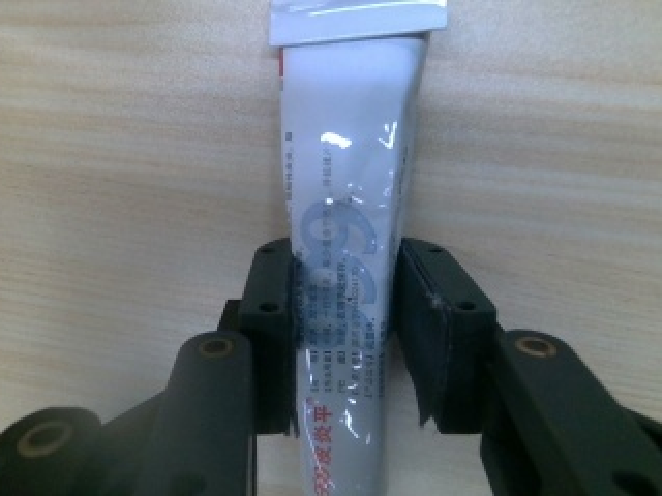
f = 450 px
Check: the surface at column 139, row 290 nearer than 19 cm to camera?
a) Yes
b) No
a

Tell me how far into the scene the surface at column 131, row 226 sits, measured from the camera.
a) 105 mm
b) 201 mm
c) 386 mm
a

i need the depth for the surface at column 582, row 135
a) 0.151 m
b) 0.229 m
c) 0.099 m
c

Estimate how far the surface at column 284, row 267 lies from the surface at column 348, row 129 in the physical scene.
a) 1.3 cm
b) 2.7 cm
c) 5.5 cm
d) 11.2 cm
b

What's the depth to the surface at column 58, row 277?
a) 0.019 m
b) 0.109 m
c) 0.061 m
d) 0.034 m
b

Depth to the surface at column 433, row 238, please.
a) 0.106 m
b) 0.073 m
a

